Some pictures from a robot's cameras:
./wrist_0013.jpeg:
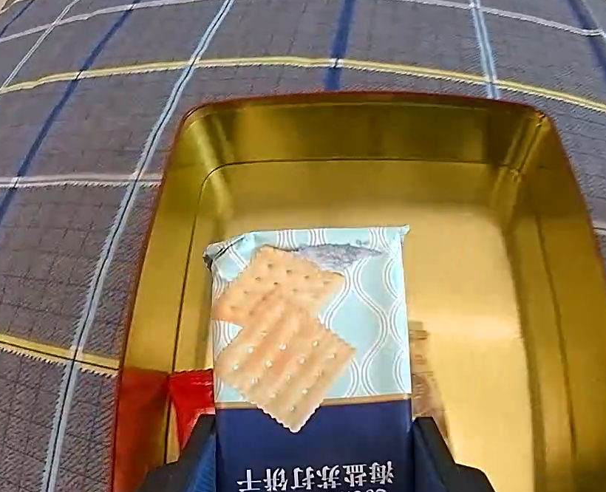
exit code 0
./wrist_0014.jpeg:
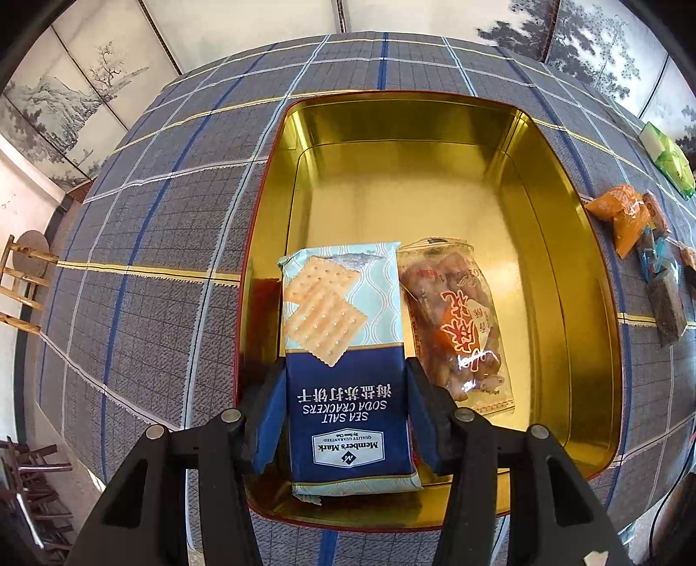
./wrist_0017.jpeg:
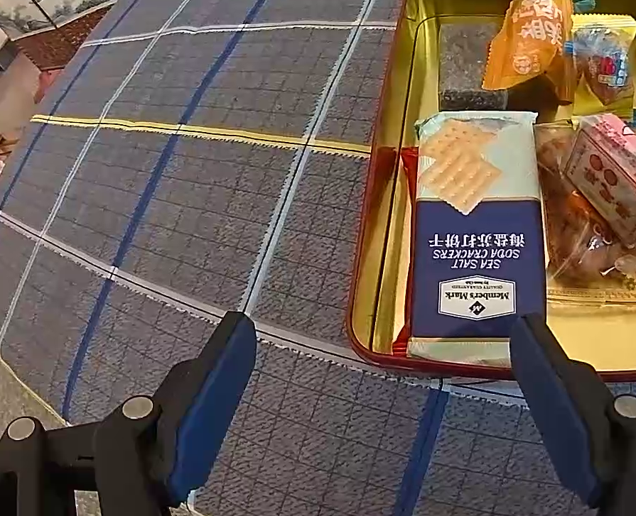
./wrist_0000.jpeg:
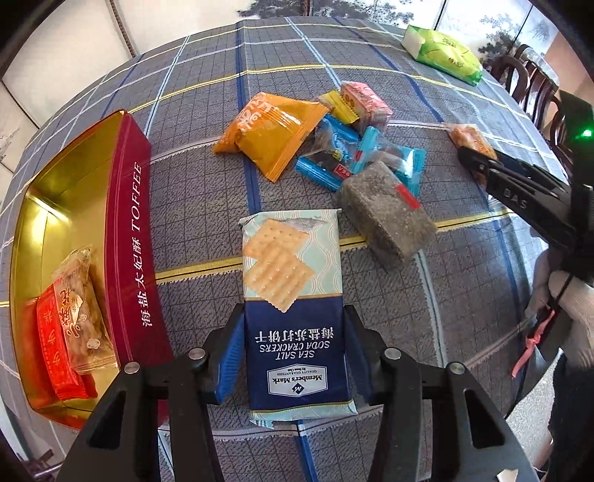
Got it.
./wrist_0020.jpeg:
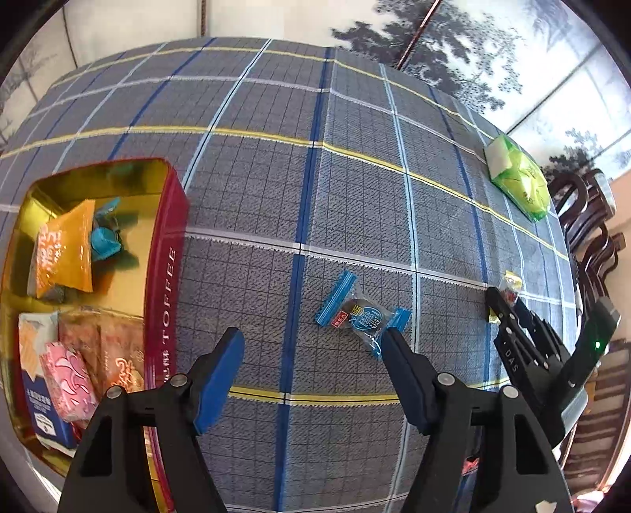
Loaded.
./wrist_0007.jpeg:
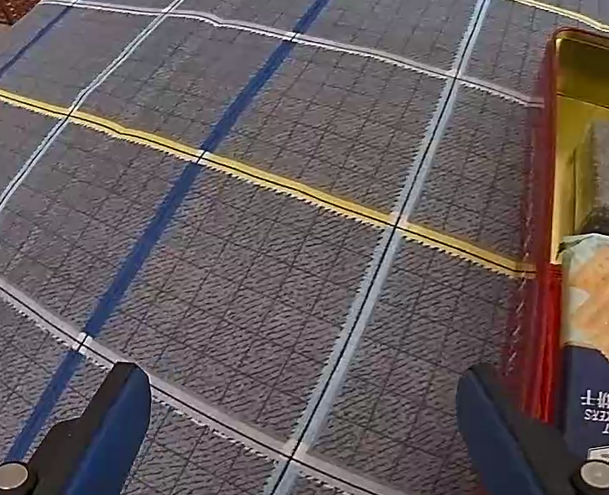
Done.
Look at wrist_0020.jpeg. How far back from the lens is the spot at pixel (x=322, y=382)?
15.9 cm.
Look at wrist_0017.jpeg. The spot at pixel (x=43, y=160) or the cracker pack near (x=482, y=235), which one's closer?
Looks like the cracker pack near (x=482, y=235).
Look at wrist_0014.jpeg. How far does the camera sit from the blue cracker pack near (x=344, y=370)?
10.7 cm.
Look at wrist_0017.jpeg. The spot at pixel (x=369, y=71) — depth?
Roughly 25.9 cm from the viewpoint.
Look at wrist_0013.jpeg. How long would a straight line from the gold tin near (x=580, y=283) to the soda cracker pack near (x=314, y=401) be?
It's about 13.0 cm.
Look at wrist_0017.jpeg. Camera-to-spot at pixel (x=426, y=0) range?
Maybe 23.8 cm.
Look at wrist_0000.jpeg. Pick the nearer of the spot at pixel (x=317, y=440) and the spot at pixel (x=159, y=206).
The closer one is the spot at pixel (x=317, y=440).
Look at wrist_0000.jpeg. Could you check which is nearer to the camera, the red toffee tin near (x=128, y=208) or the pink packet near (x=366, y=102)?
The red toffee tin is the nearer one.
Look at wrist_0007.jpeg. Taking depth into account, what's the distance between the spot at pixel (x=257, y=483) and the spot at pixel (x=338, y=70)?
They're about 22.2 cm apart.
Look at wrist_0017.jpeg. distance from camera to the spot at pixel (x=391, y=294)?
The depth is 19.2 cm.
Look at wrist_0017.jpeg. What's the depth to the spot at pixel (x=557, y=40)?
Approximately 17.3 cm.
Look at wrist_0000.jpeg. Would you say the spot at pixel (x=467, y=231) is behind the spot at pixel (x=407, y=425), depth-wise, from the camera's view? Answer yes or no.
yes
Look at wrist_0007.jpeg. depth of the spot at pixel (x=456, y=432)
Estimated at 18.0 cm.
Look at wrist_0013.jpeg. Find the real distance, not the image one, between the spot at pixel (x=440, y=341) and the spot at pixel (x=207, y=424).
Roughly 11.9 cm.
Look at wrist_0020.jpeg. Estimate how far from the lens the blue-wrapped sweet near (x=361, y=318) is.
Around 17.2 cm.
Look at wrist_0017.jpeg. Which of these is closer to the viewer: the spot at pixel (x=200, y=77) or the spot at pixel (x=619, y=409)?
the spot at pixel (x=619, y=409)
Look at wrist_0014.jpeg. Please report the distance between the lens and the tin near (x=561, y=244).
The depth is 12.7 cm.
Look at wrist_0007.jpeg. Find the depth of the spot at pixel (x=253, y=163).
Somewhere near 25.4 cm.
